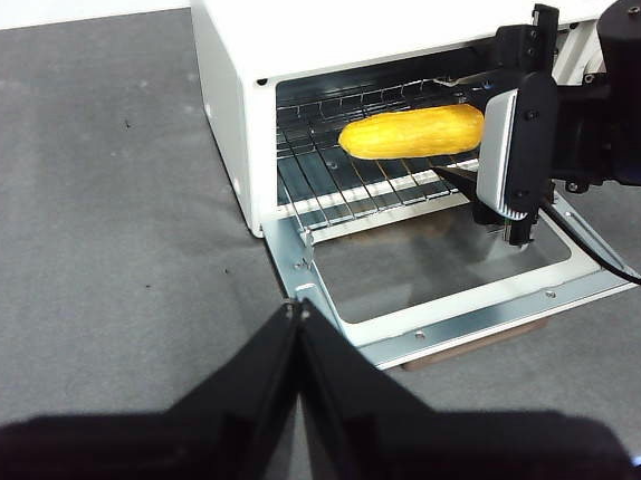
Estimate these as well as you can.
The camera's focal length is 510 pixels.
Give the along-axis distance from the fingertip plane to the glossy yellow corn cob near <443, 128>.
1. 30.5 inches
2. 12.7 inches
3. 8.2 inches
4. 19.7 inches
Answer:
2
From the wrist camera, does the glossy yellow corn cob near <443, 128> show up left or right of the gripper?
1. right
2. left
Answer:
1
